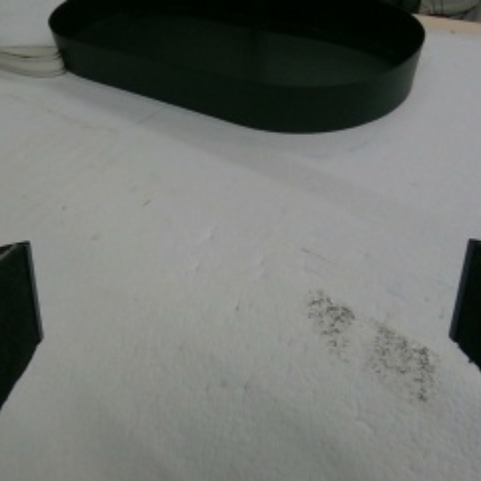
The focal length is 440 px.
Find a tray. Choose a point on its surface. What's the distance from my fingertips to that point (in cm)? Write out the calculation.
Where the fingertips would meet: at (231, 273), depth ≈ 11.2 cm
Tray: at (245, 61), depth ≈ 33.5 cm
Forward = object depth - fingertip depth = 33.5 - 11.2 = 22.3 cm
Right of the fingertips ≈ 2.9 cm
Down from the fingertips ≈ -14.8 cm
Total distance = √(forward² + right² + down²) = √(22.3² + 2.9² + (-14.8)²) = 26.9 cm
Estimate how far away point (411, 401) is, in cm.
14.4
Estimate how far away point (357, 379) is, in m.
0.151
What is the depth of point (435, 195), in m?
0.213
